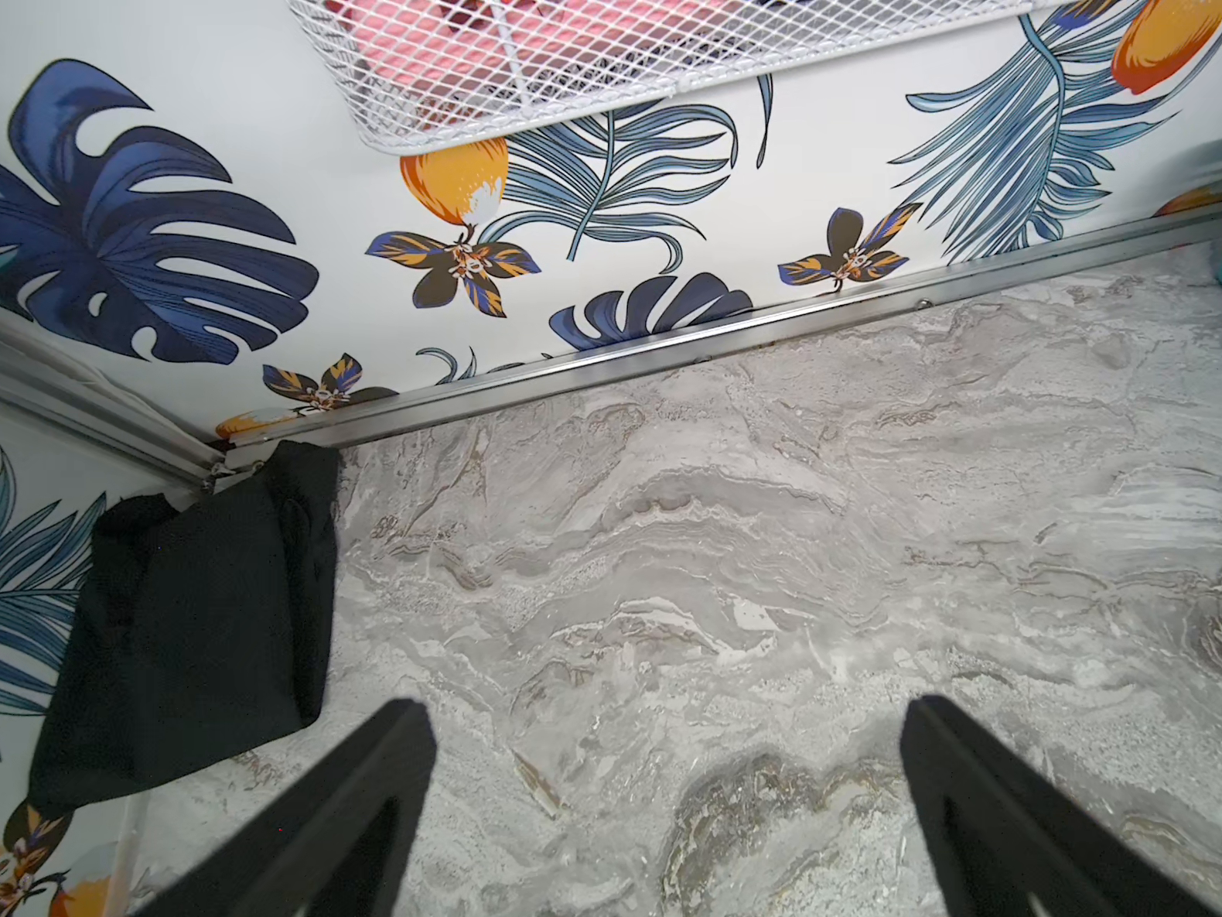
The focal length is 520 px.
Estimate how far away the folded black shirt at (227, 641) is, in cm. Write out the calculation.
Physical size ≈ 21.3 cm
Edges: (76, 601), (327, 669)
Size in pixels = sqrt((327 - 76)^2 + (669 - 601)^2) = 260 px
Depth = focal length * physical size / size in pixels = 520 * 21.3 / 260 = 42.6 cm
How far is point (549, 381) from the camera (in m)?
0.517
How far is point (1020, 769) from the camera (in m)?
0.070
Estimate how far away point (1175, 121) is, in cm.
44.4
